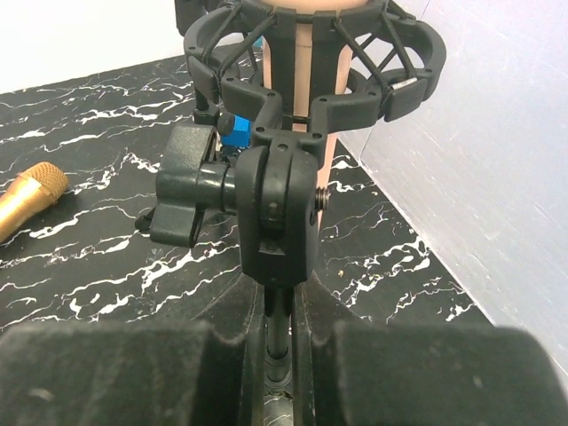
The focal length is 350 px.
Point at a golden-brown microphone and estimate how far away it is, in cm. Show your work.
Location: (38, 186)
Opposite edges: (13, 182), (36, 212)
Apparent size = √((36 - 13)² + (212 - 182)²) = 38 px
True size ≈ 4.0 cm
Depth = focal length × true size / apparent size = 350 × 4.0 / 38 = 36.8 cm
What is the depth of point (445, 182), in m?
0.386
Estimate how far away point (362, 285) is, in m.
0.402
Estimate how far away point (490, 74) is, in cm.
30.1
